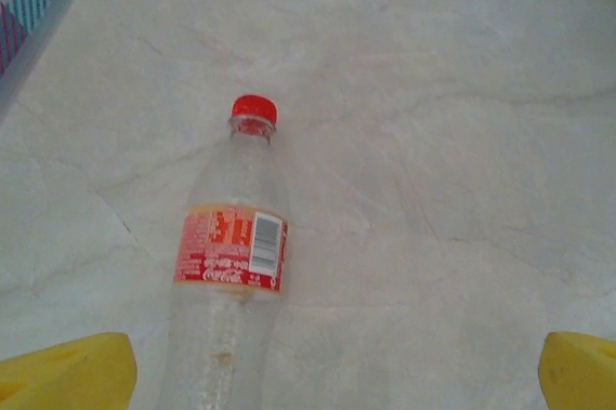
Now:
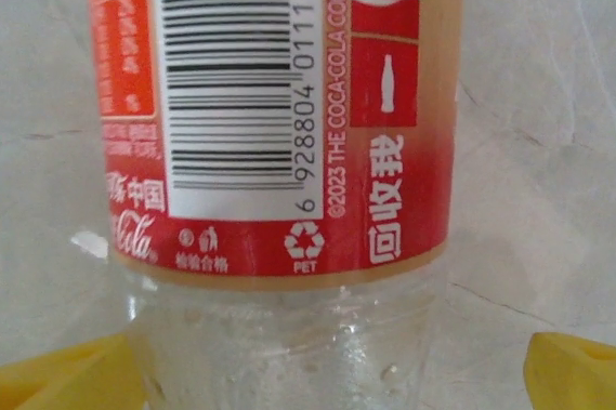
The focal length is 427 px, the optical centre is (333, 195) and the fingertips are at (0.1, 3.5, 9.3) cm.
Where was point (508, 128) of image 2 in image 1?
[340, 233]
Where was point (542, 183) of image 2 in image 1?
[367, 246]
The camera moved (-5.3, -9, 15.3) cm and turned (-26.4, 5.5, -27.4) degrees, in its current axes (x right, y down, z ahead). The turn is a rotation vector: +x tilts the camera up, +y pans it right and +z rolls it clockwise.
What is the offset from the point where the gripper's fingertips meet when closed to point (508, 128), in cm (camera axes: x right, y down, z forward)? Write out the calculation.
In image 1: (340, 233)
Lens distortion: small
Without the rotation = (340, 233) rotated by (26.4, -5.5, 27.4) degrees = (329, 25)
Disparity in x = 329 - 508 = -179 px
Pixels from centre = 329 - 333 = -4 px
Depth = (focal length · move right - pixels from centre · move ahead) / disparity = (427 · (-5.3) - (-4) · 15.3) / (-179) = (-2263.1 - (-61.2)) / (-179) = -2201.9 / (-179) = 12.3 cm
Right of the camera = (x - centre x) · depth / focal length = (508 - 333) · 12.3 / 427 = 5.0 cm
Down from the camera = (y - centre y) · depth / focal length = (128 - 195) · 12.3 / 427 = -1.9 cm
From the fingertips = (right, down, depth) - fingertips = (5.0, -1.9, 12.3) - (0.1, 3.5, 9.3) = (4.9, -5.4, 3.0) cm
Is that point where the fingertips would close? no
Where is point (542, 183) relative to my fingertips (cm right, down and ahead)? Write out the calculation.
In image 1: (367, 246)
Lens distortion: small
Without the rotation = (367, 246) rotated by (26.4, -5.5, 27.4) degrees = (347, 52)
Disparity in x = 347 - 542 = -195 px
Pixels from centre = 347 - 333 = 14 px
Depth = (focal length · move right - pixels from centre · move ahead) / disparity = (427 · (-5.3) - 14 · 15.3) / (-195) = (-2263.1 - 214.2) / (-195) = -2477.3 / (-195) = 12.7 cm
Right of the camera = (x - centre x) · depth / focal length = (542 - 333) · 12.7 / 427 = 6.2 cm
Down from the camera = (y - centre y) · depth / focal length = (183 - 195) · 12.7 / 427 = -0.4 cm
From the fingertips = (right, down, depth) - fingertips = (6.2, -0.4, 12.7) - (0.1, 3.5, 9.3) = (6.1, -3.9, 3.4) cm
Is that point where the fingertips would close? no
